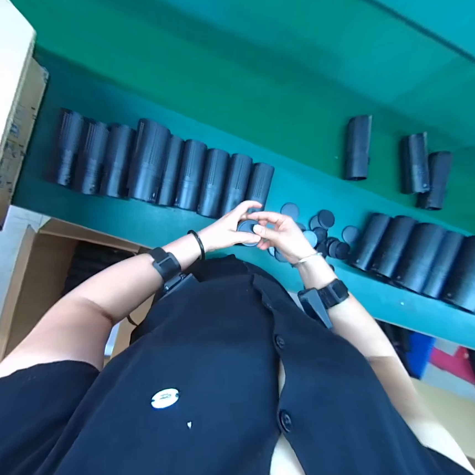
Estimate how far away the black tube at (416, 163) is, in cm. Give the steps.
Opposite edges: (413, 134), (416, 194)
Real size ≈ 17.2 cm
Apparent size = √((416 - 413)² + (194 - 134)²) = 60 px
Focal length ≈ 210 px
Depth = focal length · real size / apparent size = 210 · 17.2 / 60 = 60.2 cm
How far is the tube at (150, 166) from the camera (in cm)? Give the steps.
Opposite edges: (155, 122), (139, 200)
Real size ≈ 17.4 cm
Apparent size = √((155 - 139)² + (200 - 122)²) = 80 px
Depth = focal length · real size / apparent size = 210 · 17.4 / 80 = 45.7 cm
